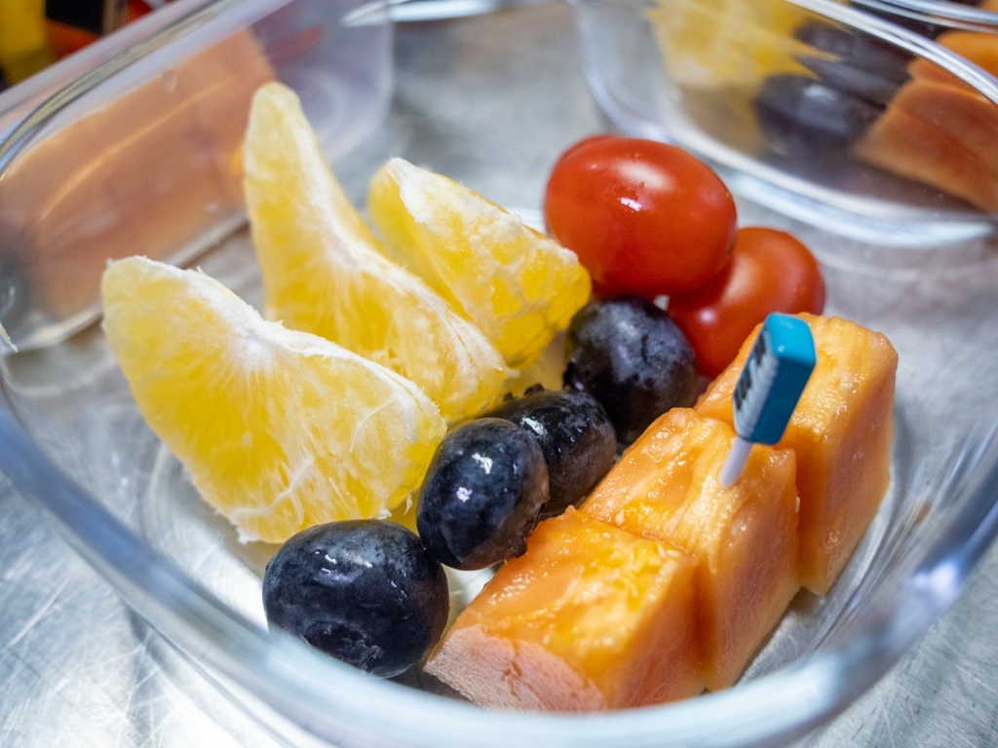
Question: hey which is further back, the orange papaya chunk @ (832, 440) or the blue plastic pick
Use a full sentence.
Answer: Looking at the orange papaya chunk @ (832, 440) and the blue plastic pick, the one further back is the orange papaya chunk.

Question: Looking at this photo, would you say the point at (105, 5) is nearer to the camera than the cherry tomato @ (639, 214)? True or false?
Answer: false

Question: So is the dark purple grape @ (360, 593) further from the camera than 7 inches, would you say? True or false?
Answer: false

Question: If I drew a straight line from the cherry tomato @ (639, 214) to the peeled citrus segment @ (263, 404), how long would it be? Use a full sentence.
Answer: The cherry tomato @ (639, 214) and the peeled citrus segment @ (263, 404) are 2.3 inches apart.

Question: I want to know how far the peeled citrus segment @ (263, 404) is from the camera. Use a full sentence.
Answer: Looking through the camera, the peeled citrus segment @ (263, 404) is about 6.0 inches away.

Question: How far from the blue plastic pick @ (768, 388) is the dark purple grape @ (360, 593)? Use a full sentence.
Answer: The dark purple grape @ (360, 593) and the blue plastic pick @ (768, 388) are 2.0 inches apart.

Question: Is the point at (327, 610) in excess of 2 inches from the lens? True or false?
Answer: true

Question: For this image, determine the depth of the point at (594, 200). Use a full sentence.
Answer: The point at (594, 200) appears at a camera distance of 6.8 inches.

